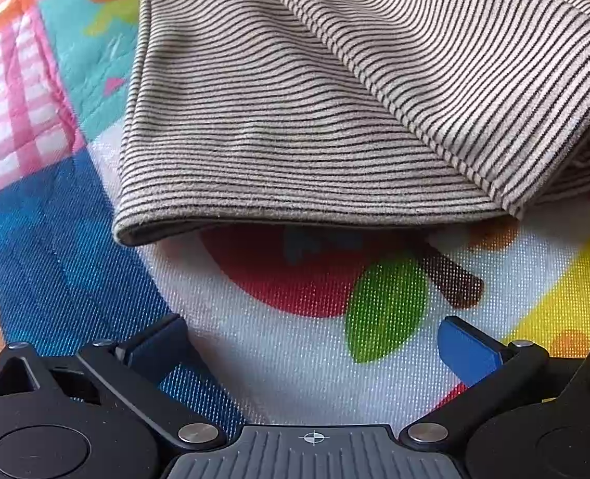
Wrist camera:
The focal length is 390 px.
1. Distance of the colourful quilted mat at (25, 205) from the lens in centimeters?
15.7
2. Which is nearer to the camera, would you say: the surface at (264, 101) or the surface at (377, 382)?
surface at (377, 382)
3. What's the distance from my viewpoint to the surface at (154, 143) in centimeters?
15.6
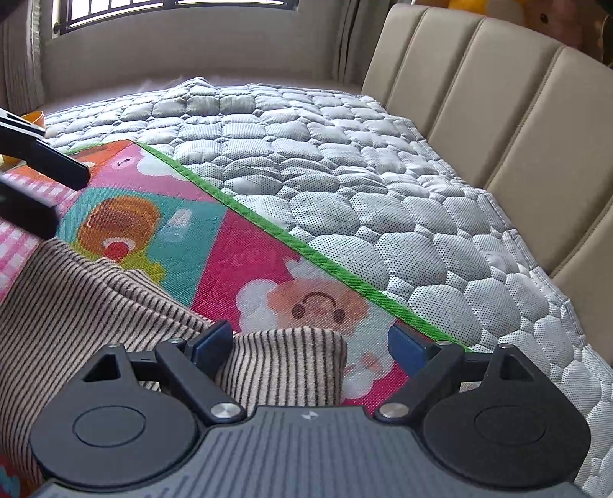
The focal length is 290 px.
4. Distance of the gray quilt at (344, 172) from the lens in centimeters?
40.9
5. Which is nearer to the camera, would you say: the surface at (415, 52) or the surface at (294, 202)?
surface at (294, 202)
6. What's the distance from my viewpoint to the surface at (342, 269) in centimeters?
26.5
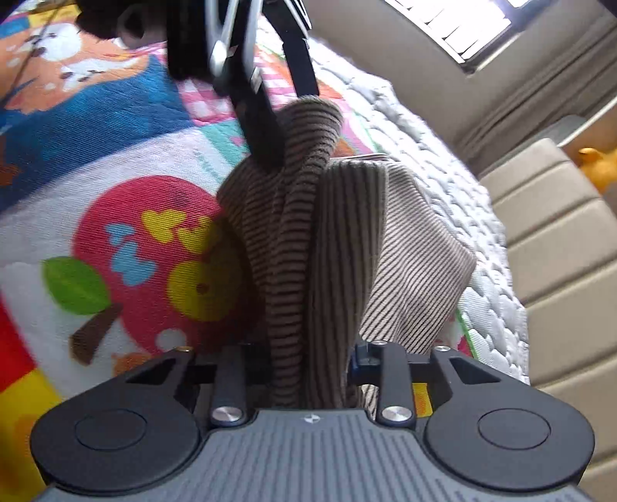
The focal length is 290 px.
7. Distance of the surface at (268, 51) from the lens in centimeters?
37.6
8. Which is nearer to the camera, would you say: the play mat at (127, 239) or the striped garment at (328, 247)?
striped garment
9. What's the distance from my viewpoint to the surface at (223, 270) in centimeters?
17.8
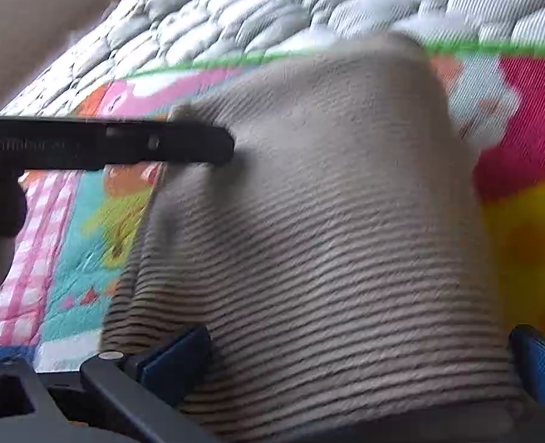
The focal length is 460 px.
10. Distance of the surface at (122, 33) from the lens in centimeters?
61.6
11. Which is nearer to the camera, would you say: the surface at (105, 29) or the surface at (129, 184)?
surface at (129, 184)
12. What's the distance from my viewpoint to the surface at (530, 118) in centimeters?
21.2
